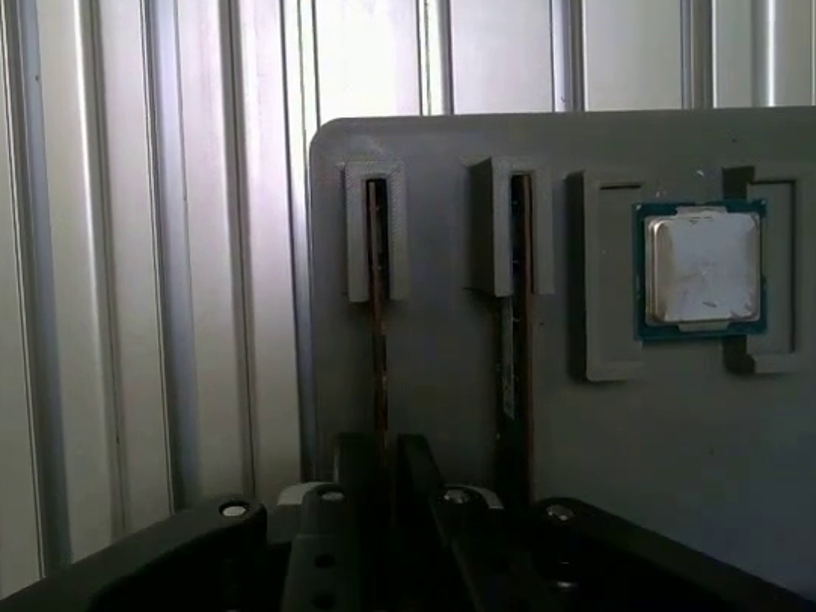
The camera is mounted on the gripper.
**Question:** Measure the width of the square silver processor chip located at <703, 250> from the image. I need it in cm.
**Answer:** 3.2 cm wide.

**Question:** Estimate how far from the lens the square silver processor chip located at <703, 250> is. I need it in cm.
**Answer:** About 15.7 cm from the camera.

